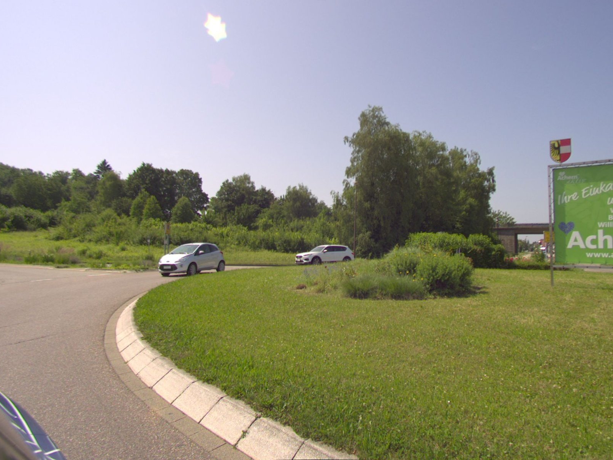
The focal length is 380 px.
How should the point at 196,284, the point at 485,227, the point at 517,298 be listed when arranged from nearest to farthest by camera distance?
the point at 517,298 < the point at 196,284 < the point at 485,227

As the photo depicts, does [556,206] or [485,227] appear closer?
[556,206]

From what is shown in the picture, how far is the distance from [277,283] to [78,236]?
5226cm

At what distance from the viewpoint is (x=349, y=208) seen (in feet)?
160

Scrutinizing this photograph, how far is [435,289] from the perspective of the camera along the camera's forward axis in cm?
829

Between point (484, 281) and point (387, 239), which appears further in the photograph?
point (387, 239)

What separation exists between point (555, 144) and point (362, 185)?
3538cm

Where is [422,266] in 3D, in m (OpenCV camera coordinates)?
(2.77, 0.85, 9.00)

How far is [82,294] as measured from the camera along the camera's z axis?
1100 cm

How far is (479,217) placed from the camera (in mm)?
69884

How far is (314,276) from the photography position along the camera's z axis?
424 inches

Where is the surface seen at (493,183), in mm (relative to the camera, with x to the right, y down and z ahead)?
(37743, -9145, 75287)

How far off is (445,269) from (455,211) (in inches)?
1818

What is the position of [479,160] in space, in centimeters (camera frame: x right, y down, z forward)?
(3553, -1381, 7679)

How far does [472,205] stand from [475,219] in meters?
2.33

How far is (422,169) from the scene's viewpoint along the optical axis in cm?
5434

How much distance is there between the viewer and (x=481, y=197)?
68.9 metres

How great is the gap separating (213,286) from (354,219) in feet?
131

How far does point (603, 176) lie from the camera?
938 centimetres

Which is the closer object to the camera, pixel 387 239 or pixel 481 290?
pixel 481 290

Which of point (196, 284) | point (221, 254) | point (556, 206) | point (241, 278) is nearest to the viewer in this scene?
point (556, 206)

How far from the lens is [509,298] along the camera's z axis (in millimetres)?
7809

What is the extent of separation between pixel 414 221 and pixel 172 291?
4439 centimetres
